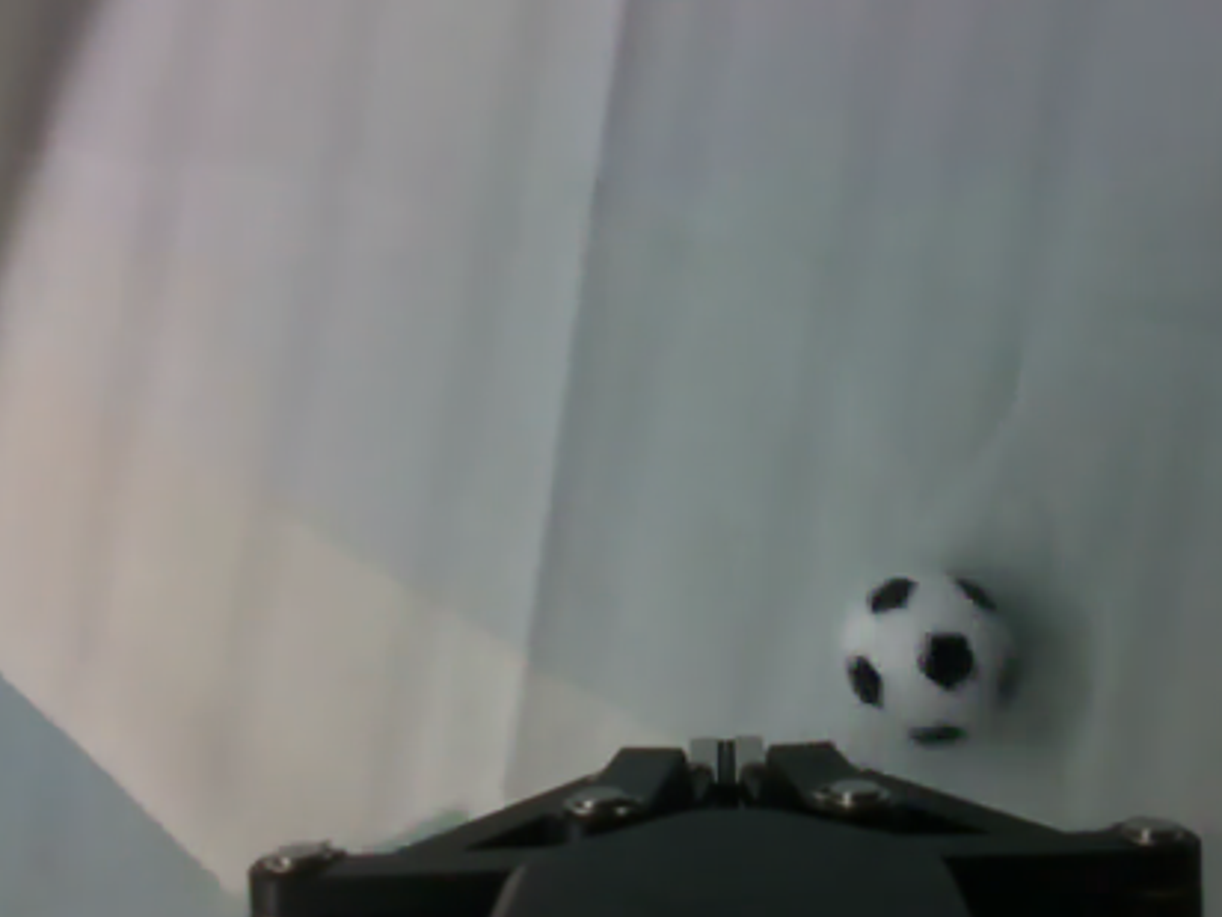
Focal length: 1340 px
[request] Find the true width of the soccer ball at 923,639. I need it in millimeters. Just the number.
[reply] 35
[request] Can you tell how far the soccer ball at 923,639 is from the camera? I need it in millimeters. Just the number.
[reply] 287
